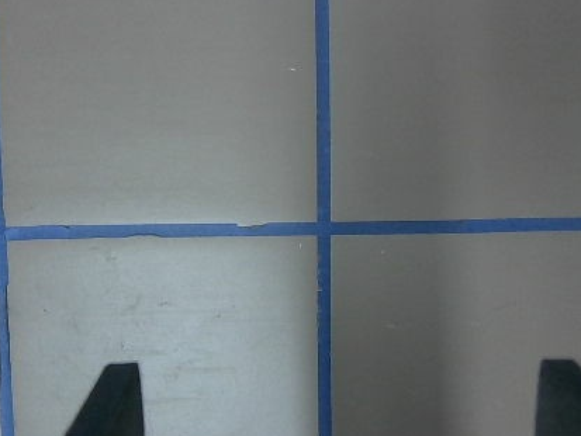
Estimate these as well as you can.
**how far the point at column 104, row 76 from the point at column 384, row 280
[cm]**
25.9

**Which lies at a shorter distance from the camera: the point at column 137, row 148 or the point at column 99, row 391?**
point at column 99, row 391

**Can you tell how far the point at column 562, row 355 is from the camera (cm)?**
48.8

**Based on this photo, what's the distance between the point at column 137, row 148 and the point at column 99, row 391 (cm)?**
37.8

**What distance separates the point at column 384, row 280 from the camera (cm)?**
48.8

